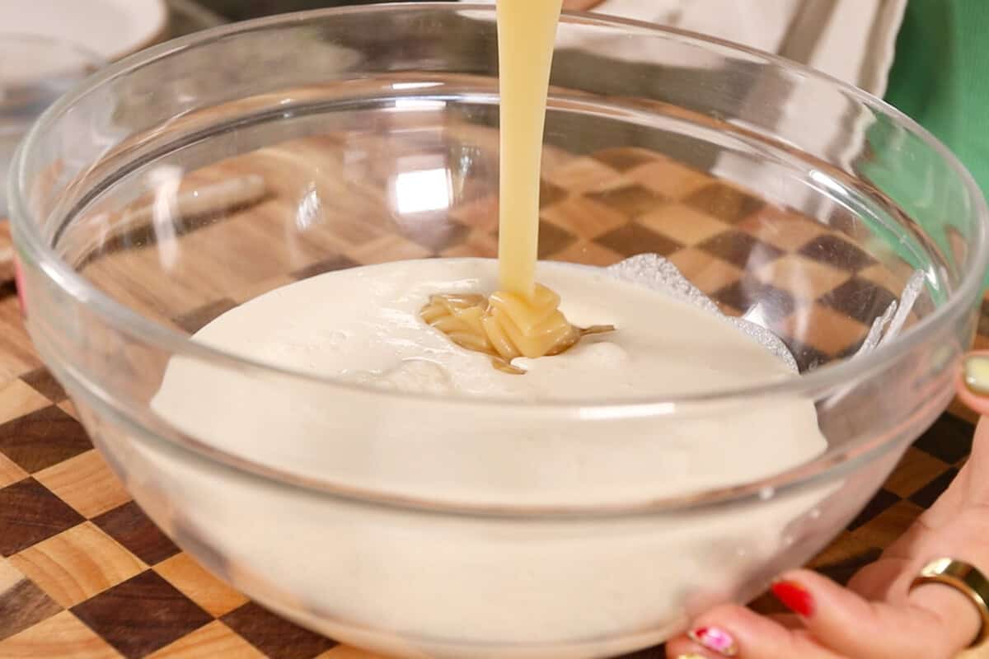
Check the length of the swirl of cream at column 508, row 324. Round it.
6 cm.
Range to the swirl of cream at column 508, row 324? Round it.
54 cm.
